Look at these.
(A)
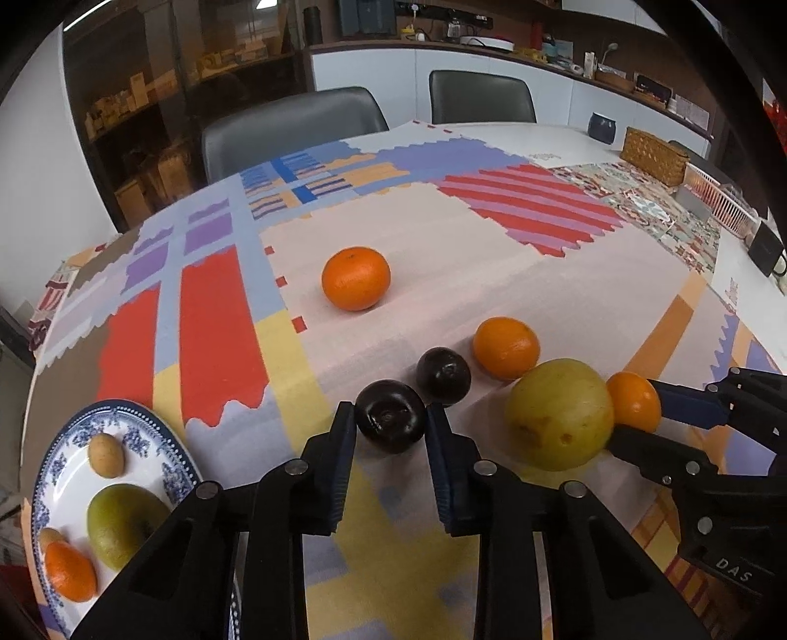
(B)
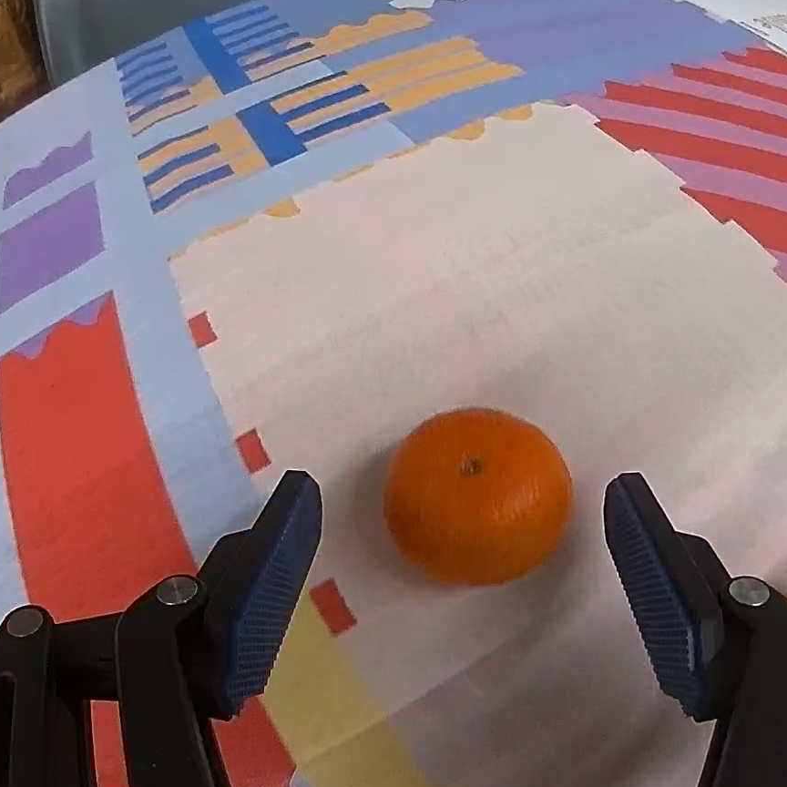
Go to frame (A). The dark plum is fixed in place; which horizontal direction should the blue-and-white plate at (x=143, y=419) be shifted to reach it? Right.
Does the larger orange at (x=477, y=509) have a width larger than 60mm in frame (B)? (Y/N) N.
